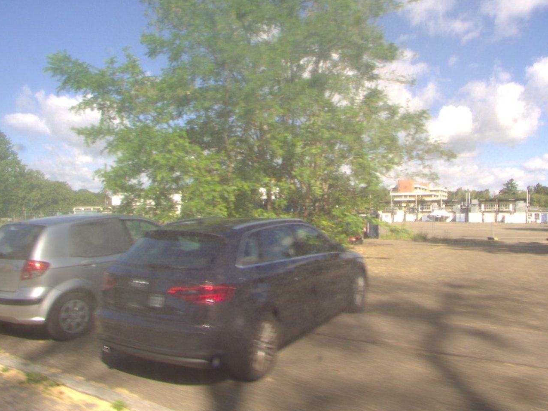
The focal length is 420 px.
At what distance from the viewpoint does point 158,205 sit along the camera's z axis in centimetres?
1029

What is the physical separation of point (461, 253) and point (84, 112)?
11698 mm

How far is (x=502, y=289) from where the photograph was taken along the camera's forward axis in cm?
769

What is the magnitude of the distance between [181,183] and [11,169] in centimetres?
5300

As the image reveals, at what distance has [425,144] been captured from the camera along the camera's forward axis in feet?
48.0

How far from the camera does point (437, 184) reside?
15.0 m

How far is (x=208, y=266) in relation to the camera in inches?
147

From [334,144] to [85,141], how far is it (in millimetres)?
5335

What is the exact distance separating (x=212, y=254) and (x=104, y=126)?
6.03m

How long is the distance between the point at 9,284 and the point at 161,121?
21.5 ft

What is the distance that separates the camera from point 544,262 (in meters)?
11.2

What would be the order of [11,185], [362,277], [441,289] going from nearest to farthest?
1. [362,277]
2. [441,289]
3. [11,185]

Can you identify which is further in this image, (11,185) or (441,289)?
(11,185)

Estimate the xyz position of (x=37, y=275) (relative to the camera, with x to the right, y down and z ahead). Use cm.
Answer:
(-283, 80, 505)

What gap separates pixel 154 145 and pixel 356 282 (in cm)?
578

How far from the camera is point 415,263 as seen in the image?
35.7 ft

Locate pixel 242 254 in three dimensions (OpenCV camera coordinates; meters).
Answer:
(-0.30, 0.44, 3.92)

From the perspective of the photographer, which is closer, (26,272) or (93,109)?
(26,272)

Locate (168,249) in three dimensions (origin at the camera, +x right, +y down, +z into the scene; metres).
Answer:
(-1.21, 0.48, 4.85)

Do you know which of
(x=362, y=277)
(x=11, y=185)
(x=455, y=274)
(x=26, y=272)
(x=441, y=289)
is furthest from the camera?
(x=11, y=185)

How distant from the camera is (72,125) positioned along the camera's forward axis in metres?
8.01

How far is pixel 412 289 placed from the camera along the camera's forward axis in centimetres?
764
